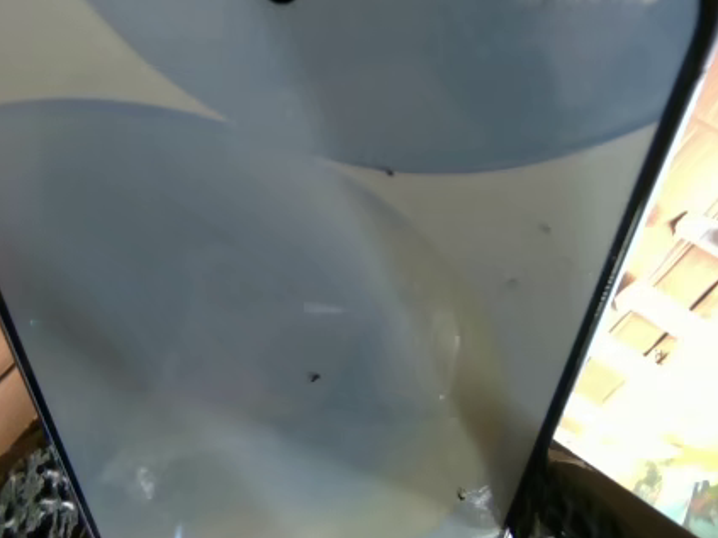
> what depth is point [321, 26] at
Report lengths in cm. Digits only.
5.3
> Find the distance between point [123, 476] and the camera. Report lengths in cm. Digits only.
8.4
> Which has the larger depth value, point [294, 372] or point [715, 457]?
point [715, 457]
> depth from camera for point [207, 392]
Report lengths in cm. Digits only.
7.7
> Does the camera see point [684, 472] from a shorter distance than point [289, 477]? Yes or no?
no
